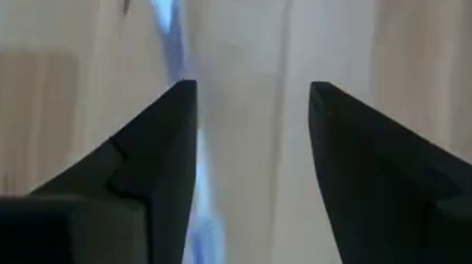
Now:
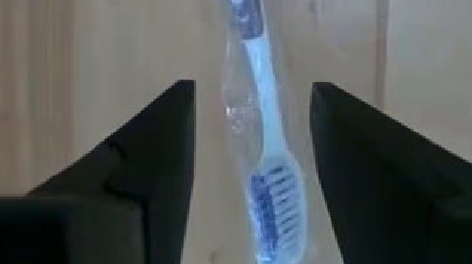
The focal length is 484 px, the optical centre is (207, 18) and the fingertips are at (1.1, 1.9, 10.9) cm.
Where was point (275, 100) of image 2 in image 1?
[205, 178]
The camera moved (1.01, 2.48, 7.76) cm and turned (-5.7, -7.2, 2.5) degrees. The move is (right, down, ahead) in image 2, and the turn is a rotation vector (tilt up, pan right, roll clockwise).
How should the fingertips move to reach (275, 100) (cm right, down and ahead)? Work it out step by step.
Match in image 1: (205, 178)
Lens distortion: small
With the camera's turn undone = (205, 178) rotated by (5.7, 7.2, -2.5) degrees = (271, 126)
Disparity in y = 126 − 100 = 26 px
Pixels from centre = 126 − 18 = 108 px
Depth = (focal length × move down − pixels from centre × move ahead) / disparity = (484 × 2.48 − 108 × 7.76) / 26 = (1200.32 − 838.08) / 26 = 362.24 / 26 = 13.9 cm
Right of the camera = (x − centre x) × depth / focal length = (275 − 207) × 13.9 / 484 = 2.0 cm
Down from the camera = (y − centre y) × depth / focal length = (100 − 18) × 13.9 / 484 = 2.4 cm
Offset = (right, down, depth) − fingertips = (2.0, 2.4, 13.9) − (1.1, 1.9, 10.9) = (0.9, 0.5, 3.0) cm
Between the fingers? no
